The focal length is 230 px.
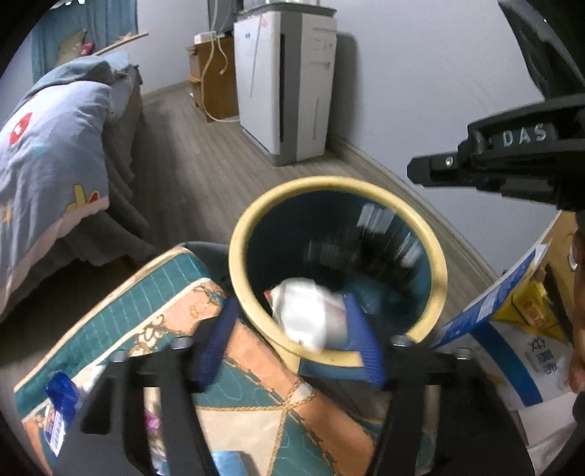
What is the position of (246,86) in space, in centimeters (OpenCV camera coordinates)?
(-18.3, -60.7, 71.1)

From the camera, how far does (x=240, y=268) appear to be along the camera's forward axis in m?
0.22

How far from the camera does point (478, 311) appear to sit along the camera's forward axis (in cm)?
28.4

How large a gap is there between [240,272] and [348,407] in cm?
35.1

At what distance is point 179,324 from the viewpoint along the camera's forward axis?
209 millimetres

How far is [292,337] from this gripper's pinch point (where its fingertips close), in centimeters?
6.7

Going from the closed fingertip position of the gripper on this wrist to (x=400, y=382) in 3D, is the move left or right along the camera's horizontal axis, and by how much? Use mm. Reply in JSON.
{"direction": "right", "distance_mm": 33}

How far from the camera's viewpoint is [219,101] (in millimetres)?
1033

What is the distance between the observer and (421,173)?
12.3cm

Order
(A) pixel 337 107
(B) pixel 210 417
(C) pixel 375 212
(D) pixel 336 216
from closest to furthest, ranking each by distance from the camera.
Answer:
(B) pixel 210 417 < (C) pixel 375 212 < (D) pixel 336 216 < (A) pixel 337 107

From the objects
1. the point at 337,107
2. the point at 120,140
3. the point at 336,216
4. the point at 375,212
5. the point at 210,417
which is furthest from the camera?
the point at 337,107

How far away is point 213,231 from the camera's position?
0.60 meters

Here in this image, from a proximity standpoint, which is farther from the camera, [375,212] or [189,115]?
[189,115]

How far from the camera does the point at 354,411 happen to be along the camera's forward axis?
1.093ft

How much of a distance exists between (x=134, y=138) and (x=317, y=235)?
1.42 m

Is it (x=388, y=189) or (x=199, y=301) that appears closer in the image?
(x=199, y=301)

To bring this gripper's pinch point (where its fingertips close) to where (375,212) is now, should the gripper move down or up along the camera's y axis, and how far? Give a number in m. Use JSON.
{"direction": "up", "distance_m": 0.080}

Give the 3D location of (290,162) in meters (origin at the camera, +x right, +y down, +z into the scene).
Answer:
(-0.010, -0.301, 0.818)

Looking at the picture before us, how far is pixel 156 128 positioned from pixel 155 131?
6.4 cm

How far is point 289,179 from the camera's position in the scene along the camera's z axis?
2.473 feet

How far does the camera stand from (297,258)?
0.40 m

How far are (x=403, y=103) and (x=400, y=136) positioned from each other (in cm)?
10.7

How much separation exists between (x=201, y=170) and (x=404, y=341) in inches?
34.56

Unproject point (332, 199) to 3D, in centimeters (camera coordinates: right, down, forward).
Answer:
(5.9, -6.5, 33.5)

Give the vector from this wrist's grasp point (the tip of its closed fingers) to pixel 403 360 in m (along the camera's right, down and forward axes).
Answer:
(0.038, 0.006, -0.068)

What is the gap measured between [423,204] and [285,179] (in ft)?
1.52

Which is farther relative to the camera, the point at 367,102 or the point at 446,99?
the point at 367,102
